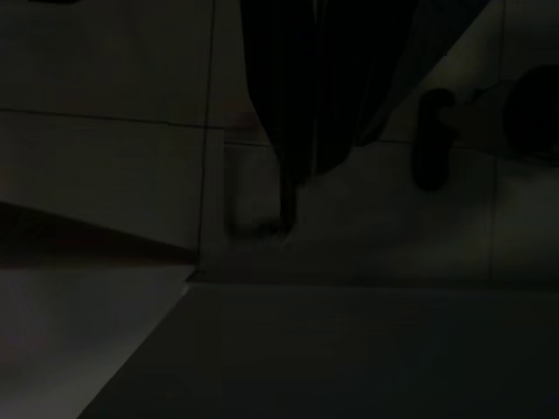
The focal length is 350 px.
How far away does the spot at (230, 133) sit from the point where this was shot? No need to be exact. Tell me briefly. Roughly 672 mm.
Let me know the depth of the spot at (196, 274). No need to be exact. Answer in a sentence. It's roughly 651 mm from the lens.
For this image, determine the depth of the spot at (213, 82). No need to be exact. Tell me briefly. 665 mm.
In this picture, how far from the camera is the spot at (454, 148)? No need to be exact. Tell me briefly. Around 698 mm.
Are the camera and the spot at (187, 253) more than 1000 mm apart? no
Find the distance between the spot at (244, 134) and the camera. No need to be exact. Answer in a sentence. That's 674 mm.
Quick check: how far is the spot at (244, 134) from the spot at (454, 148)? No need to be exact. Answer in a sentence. My estimate is 423 mm.
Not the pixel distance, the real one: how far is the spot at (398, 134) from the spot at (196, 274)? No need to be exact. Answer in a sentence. The distance is about 478 mm.
